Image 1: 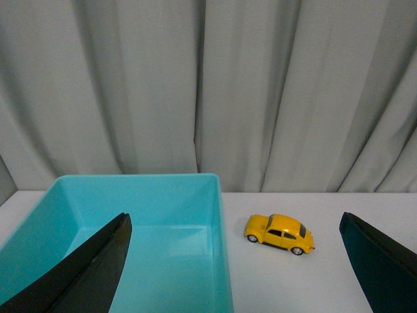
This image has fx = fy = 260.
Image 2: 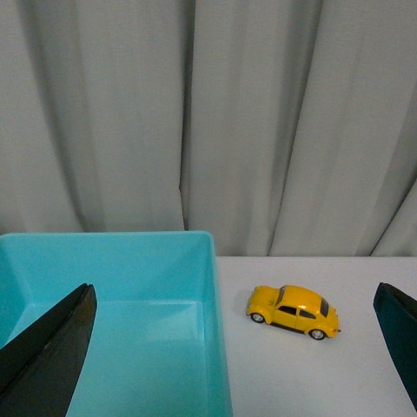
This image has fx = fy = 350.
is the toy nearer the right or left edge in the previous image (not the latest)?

right

